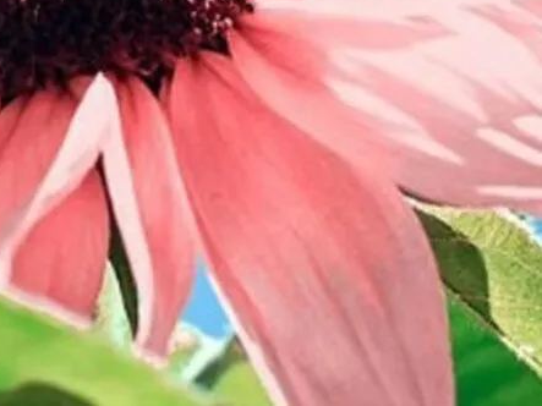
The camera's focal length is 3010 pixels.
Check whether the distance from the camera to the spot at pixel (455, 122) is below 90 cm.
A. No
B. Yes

B.

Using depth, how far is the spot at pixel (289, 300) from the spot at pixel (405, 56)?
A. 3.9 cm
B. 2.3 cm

A.

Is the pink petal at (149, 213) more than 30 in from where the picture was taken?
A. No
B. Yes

A.

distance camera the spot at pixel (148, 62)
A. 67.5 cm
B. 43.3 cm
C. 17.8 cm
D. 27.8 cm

B.

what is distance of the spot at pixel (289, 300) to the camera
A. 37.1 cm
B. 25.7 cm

A.

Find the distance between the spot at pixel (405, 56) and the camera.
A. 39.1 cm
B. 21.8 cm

A.

